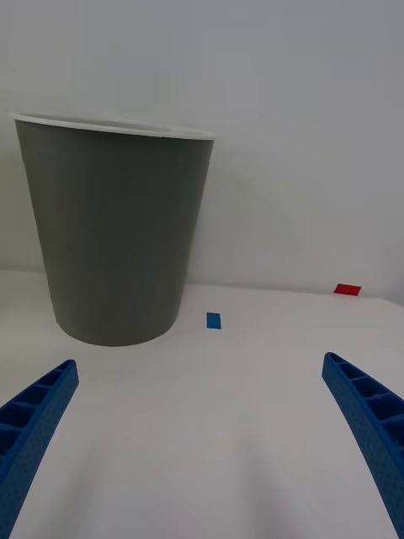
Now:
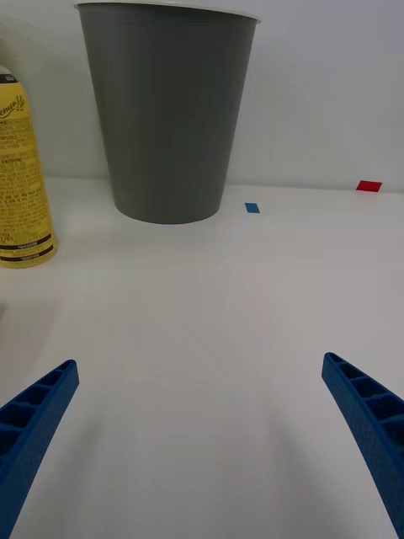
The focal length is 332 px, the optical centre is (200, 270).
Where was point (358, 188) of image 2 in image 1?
[335, 291]
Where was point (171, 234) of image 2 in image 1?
[110, 361]
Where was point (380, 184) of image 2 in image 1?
[359, 288]
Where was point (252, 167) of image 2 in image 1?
[220, 266]
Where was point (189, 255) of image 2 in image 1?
[123, 399]
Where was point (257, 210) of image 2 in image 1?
[219, 325]
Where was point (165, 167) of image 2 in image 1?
[105, 287]
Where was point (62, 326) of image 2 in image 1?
out of view
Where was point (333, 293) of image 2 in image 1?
[292, 469]
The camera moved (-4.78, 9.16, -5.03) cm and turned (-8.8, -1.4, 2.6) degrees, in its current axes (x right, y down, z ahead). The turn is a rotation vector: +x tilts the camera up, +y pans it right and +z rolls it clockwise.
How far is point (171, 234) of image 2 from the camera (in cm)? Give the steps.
Match in image 1: (110, 361)
Lens distortion: small
With the camera's turn undone = (110, 361) rotated by (8.8, 1.4, -2.6) degrees = (124, 311)
Shift in y = 311 - 234 = 77 px
Pixels from centre = 311 - 270 = 41 px
Depth = (focal length * move down - pixels from centre * move ahead) / shift = (332 * 9.16 - 41 * (-5.03)) / 77 = (3041.12 - (-206.23)) / 77 = 3247.35 / 77 = 42.2 cm
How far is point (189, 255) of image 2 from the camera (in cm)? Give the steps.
Match in image 1: (123, 399)
Lens distortion: small
With the camera's turn undone = (123, 399) rotated by (8.8, 1.4, -2.6) degrees = (139, 346)
Shift in y = 346 - 255 = 91 px
Pixels from centre = 346 - 270 = 76 px
Depth = (focal length * move down - pixels from centre * move ahead) / shift = (332 * 9.16 - 76 * (-5.03)) / 91 = (3041.12 - (-382.28)) / 91 = 3423.4 / 91 = 37.6 cm
